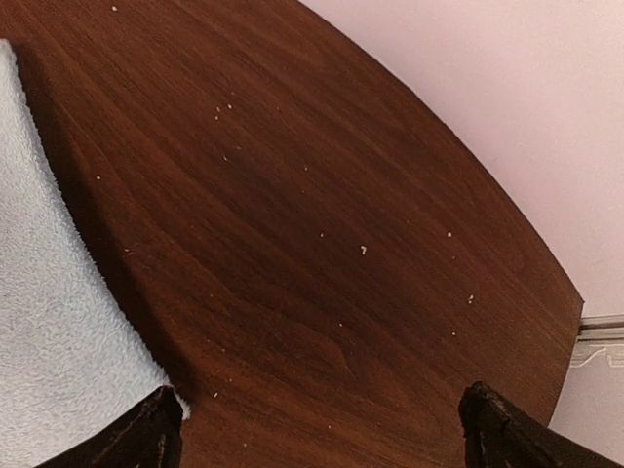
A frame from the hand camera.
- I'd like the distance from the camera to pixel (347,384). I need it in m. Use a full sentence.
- The camera sees pixel (347,384) at a depth of 0.203 m.
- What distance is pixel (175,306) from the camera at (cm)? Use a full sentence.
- In this image, the depth of pixel (175,306) is roughly 17.5 cm.
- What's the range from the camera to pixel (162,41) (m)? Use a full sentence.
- Pixel (162,41) appears at a camera distance of 0.203 m.
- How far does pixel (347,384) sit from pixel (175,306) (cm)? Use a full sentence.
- Between pixel (175,306) and pixel (347,384), the distance is 12.1 cm.
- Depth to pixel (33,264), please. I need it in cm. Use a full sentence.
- The distance between the lens and pixel (33,264) is 14.0 cm.
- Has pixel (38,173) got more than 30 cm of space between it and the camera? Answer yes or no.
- no
